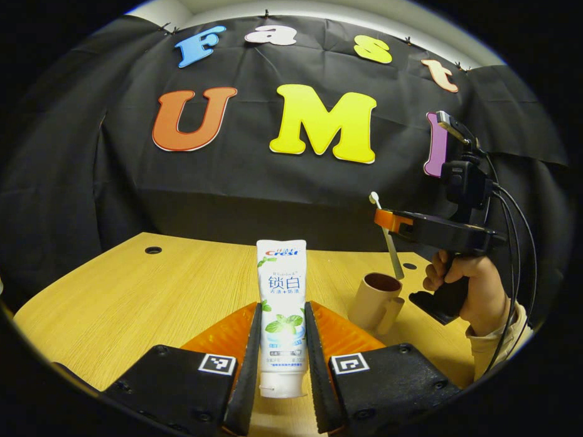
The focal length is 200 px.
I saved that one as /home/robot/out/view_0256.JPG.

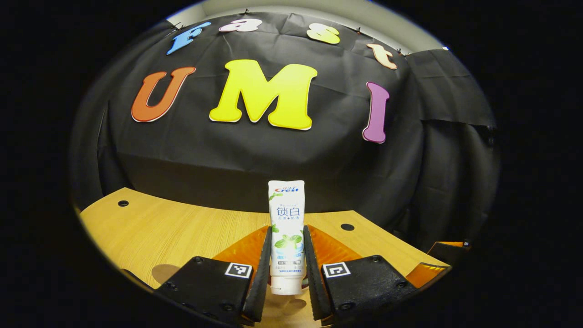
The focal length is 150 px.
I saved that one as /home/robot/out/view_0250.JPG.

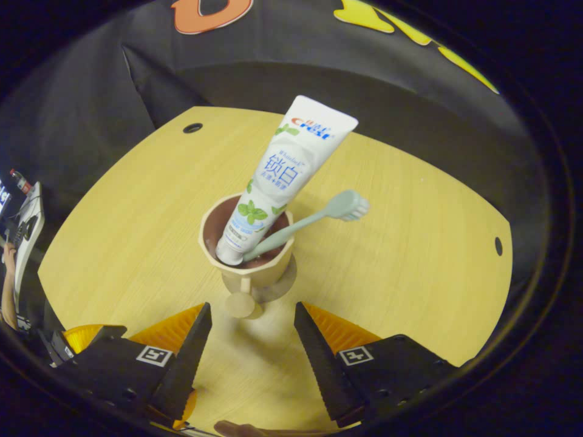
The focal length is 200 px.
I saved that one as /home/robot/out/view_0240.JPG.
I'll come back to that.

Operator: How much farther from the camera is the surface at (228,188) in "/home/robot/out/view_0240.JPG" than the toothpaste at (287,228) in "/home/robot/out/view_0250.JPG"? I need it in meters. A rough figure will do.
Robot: 0.20
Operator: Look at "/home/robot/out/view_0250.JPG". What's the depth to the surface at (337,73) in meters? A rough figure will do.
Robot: 0.45
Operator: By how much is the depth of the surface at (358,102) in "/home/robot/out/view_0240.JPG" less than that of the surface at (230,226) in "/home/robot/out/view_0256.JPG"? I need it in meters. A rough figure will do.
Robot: 0.25
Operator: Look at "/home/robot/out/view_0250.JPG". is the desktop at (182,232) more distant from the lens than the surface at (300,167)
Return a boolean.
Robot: false
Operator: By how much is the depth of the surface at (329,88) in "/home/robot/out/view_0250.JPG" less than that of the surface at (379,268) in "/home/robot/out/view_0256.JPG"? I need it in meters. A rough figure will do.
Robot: 0.10
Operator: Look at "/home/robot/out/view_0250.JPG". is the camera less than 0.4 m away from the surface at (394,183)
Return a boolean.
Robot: false
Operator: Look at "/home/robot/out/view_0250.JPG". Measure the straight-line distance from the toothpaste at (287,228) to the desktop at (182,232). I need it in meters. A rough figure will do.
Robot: 0.35
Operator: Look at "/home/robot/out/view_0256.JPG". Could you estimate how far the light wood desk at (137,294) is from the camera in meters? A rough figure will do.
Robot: 0.27
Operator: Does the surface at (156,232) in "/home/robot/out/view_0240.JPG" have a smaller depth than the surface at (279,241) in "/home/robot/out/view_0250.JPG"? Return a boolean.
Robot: false
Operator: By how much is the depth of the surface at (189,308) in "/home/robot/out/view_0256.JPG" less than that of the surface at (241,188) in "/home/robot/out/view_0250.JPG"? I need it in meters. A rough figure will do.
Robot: 0.17
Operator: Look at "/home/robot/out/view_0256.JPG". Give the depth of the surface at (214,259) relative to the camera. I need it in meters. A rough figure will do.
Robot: 0.49
